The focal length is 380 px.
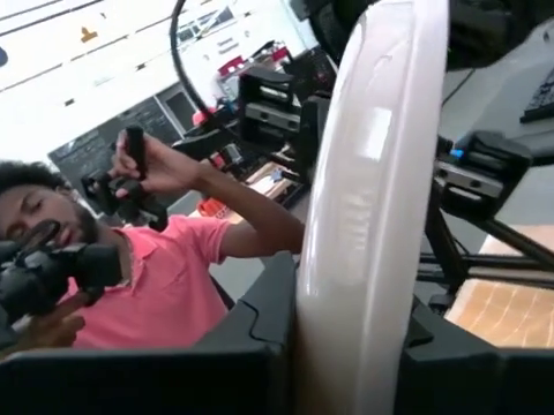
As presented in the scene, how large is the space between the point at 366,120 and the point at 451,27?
0.273 metres

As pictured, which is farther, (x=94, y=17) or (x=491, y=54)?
(x=94, y=17)

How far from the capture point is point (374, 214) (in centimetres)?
6.6

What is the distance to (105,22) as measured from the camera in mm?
3817

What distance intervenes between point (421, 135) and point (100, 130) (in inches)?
167.33

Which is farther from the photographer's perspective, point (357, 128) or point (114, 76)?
point (114, 76)

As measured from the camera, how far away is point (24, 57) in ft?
11.632

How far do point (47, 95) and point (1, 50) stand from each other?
51.0cm

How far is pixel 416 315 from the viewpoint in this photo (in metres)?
0.069

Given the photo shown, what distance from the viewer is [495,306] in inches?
24.10

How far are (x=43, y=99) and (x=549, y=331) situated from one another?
13.955 feet

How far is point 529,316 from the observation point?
55.3cm

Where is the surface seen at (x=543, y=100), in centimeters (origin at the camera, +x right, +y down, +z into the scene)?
(64.1, -25.7, 87.1)

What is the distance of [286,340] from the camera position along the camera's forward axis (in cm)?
6.3

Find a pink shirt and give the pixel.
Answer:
(143, 277)

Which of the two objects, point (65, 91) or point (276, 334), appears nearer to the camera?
point (276, 334)

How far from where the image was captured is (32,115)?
358.7cm

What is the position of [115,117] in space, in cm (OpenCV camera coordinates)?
(-166.3, -93.8, 389.0)
